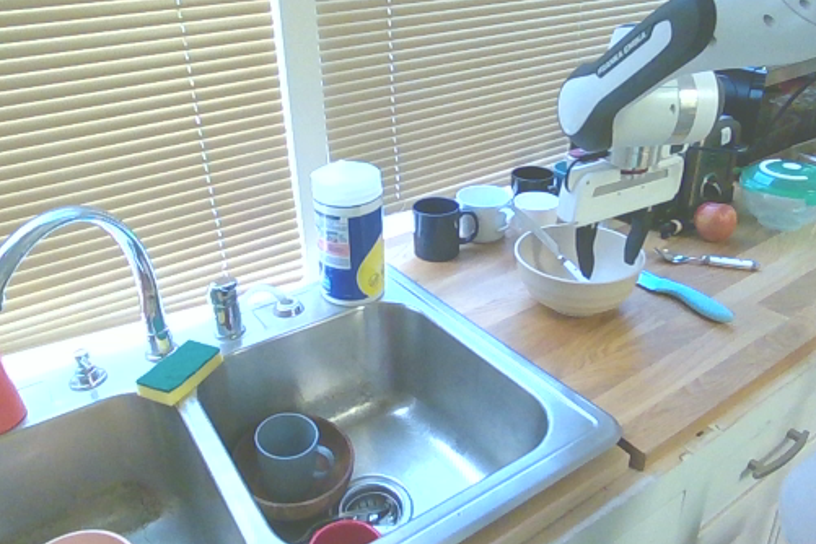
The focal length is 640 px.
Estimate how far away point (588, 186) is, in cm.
82.7
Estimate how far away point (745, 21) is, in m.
0.516
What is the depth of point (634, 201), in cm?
87.8
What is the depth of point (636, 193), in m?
0.873
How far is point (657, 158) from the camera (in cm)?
83.1
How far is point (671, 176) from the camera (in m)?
0.894
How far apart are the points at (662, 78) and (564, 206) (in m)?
0.272
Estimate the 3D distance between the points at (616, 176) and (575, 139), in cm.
15.8
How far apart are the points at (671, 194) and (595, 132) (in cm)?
28.7
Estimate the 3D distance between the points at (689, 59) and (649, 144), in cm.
17.7
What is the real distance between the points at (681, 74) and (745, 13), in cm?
7.8
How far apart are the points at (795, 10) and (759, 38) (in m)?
0.036
